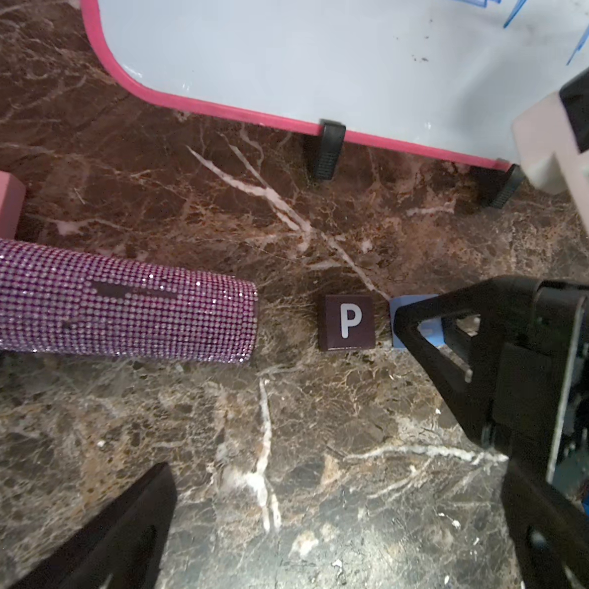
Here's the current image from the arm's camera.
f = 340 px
### What's the actual width across the block at <346, 314>? Answer in meters.
0.031 m.

### Guess how far the block at <346, 314> is from the lens. Answer in meters.
0.185 m.

### Along the viewing direction, how far away is the whiteboard at <420, 71>? Answer in meters.
0.178 m.

